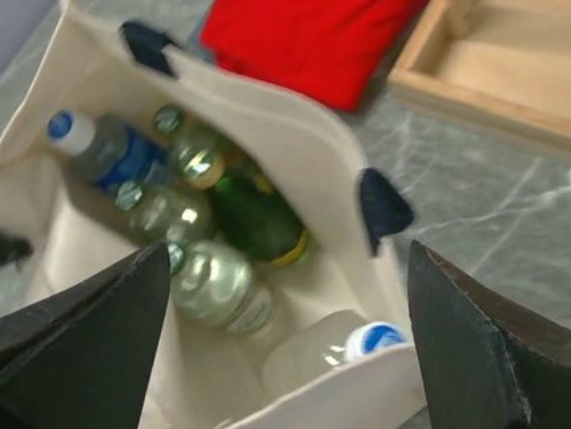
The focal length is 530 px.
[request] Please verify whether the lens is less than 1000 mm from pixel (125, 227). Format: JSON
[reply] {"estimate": true}
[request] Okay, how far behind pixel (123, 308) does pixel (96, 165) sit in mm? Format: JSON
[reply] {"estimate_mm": 309}
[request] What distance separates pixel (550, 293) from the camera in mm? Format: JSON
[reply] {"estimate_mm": 442}
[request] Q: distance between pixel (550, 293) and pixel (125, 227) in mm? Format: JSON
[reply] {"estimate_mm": 363}
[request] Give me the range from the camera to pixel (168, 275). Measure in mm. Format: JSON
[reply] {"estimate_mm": 150}
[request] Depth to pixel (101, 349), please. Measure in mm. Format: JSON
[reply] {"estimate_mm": 103}
